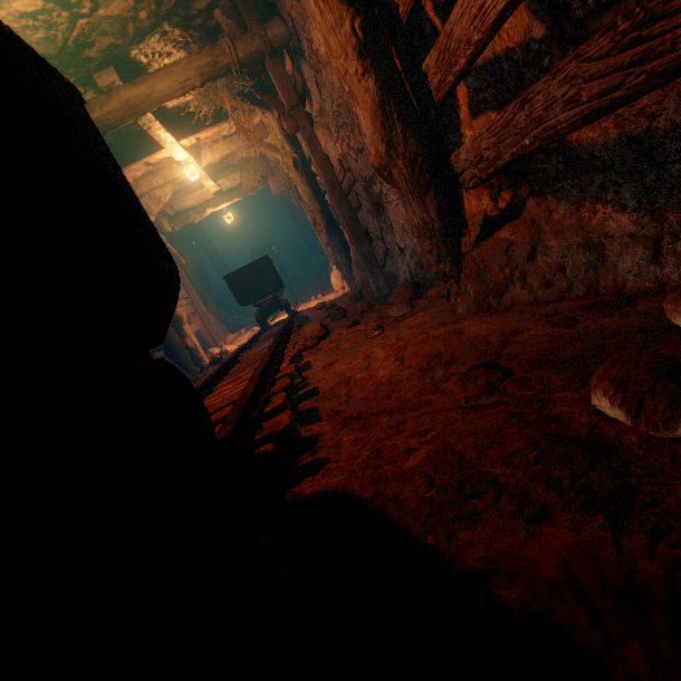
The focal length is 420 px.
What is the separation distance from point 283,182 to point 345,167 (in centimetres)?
570

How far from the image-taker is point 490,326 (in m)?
2.36

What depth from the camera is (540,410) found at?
4.13ft

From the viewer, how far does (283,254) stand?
21.2 m

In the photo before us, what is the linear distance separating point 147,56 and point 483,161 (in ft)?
20.2

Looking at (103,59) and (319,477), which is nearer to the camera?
(319,477)

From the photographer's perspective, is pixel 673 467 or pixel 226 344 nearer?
pixel 673 467

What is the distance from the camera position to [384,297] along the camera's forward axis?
6076 millimetres

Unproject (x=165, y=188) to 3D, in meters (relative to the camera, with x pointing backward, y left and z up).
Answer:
(-11.30, 4.55, 3.97)

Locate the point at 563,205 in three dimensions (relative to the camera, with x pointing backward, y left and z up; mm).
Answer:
(-2159, -1201, 723)

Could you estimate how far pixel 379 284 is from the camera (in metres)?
6.50

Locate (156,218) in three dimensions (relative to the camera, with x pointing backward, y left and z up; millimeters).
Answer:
(-12040, 5098, 3397)

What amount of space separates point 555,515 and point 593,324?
1.29 meters

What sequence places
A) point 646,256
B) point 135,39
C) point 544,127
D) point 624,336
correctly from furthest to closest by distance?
point 135,39 → point 646,256 → point 544,127 → point 624,336

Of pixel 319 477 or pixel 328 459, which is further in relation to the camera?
pixel 328 459

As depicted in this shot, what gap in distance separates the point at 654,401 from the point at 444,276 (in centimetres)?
209

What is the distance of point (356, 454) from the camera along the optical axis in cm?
158

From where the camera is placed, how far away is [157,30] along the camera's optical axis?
573 cm

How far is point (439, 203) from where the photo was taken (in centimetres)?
270

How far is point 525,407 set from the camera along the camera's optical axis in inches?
51.7

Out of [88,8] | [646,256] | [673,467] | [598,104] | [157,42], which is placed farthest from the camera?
[157,42]

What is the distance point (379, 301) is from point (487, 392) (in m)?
4.48

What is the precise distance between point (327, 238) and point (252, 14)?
3982mm
